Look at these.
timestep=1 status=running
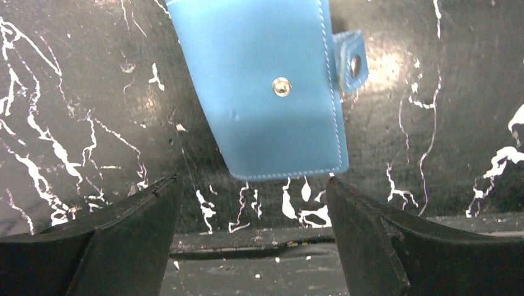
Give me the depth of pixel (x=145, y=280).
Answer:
around 10 centimeters
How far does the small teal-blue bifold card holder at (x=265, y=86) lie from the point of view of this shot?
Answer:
around 13 centimeters
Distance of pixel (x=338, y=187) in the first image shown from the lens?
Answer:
around 13 centimeters
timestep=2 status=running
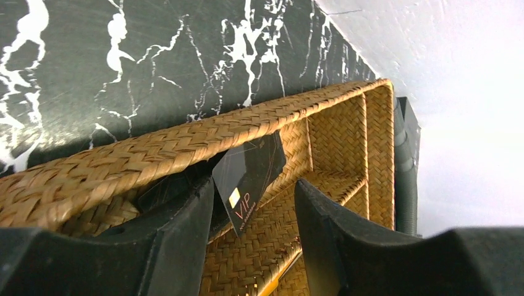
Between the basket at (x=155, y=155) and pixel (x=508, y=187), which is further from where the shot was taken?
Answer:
pixel (x=508, y=187)
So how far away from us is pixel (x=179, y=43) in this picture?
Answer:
around 16 centimeters
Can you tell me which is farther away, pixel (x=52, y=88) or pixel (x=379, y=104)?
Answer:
pixel (x=379, y=104)
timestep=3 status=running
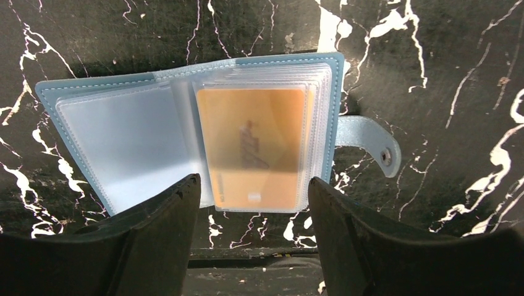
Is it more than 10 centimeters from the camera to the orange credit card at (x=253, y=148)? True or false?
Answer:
true
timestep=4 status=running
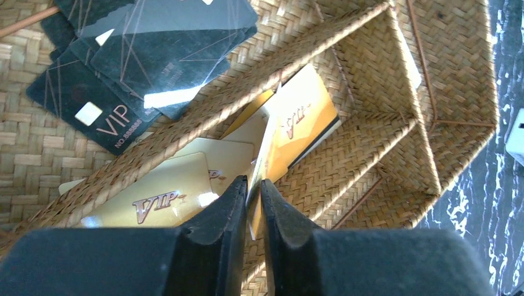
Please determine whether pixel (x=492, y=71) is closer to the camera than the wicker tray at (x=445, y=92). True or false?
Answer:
true
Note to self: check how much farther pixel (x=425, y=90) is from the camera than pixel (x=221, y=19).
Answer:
around 12 centimeters
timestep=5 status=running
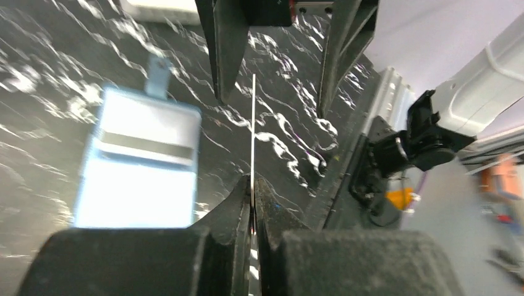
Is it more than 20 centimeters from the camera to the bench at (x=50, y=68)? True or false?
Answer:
true
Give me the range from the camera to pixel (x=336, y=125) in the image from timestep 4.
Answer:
around 23 centimeters
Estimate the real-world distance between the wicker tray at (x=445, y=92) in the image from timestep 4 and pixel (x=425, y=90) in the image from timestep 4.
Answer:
around 2 centimeters
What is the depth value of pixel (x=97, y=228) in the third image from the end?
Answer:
around 8 centimeters
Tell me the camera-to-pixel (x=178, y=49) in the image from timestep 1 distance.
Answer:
around 15 centimeters
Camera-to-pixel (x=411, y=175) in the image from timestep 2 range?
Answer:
around 56 centimeters
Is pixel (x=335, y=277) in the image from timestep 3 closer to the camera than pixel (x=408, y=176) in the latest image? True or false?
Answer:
true
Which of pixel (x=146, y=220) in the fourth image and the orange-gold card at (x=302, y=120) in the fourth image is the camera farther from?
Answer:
the orange-gold card at (x=302, y=120) in the fourth image
